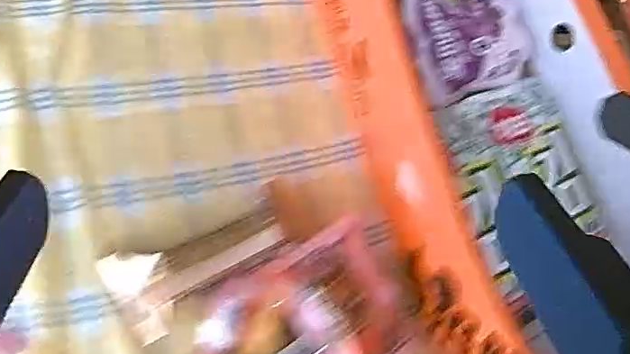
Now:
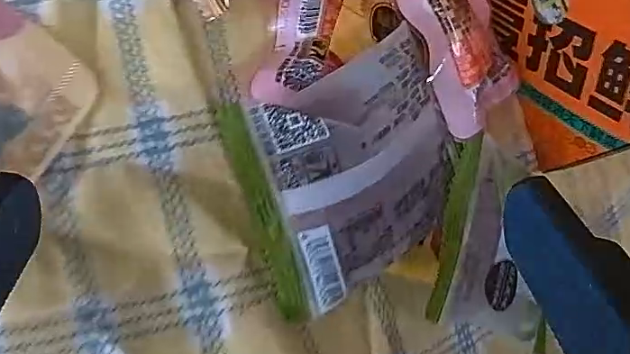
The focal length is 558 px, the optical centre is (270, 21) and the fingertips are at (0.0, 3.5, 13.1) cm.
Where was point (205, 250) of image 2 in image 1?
out of view
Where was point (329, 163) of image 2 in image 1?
out of view
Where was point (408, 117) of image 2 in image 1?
out of view
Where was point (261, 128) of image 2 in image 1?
out of view
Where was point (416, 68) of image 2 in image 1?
out of view
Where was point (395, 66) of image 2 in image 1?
out of view
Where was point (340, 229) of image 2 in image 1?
out of view
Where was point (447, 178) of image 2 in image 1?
out of view
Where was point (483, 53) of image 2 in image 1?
[382, 335]
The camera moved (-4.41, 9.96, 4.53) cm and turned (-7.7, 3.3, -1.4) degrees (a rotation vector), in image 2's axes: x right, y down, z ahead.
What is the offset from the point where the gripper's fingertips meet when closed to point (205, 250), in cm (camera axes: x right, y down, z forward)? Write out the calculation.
Match in image 1: out of view, so can't triangulate
Estimated depth: about 13.7 cm
Right of the camera: about -1.7 cm
Down from the camera: about 6.0 cm
From the fingertips = (right, down, depth) - fingertips = (-1.7, 6.0, 13.7) - (0.0, 3.5, 13.1) = (-1.7, 2.5, 0.6) cm
Would the fingertips close on that exact spot? no
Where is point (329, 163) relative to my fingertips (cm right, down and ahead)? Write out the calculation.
Match in image 1: out of view, so can't triangulate
Estimated depth: about 13.8 cm
Right of the camera = (x - centre x) * depth / focal length = (329 - 270) * 13.8 / 558 = 1.5 cm
Down from the camera = (y - centre y) * depth / focal length = (163 - 21) * 13.8 / 558 = 3.5 cm
From the fingertips = (right, down, depth) - fingertips = (1.5, 3.5, 13.8) - (0.0, 3.5, 13.1) = (1.5, 0.0, 0.7) cm
Would the fingertips close on that exact spot? maybe
